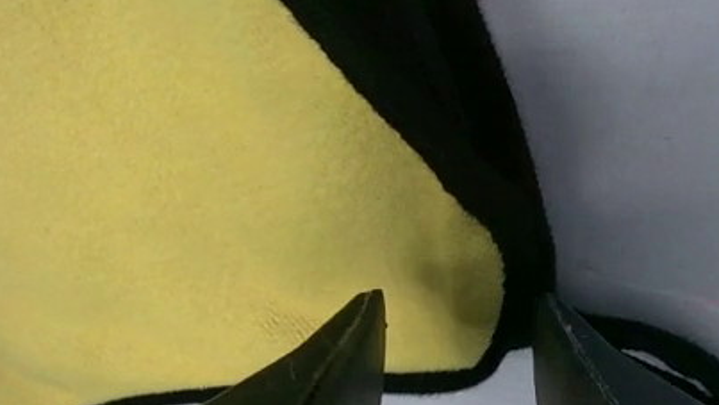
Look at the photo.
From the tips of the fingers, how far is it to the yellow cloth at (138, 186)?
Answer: roughly 9.5 cm
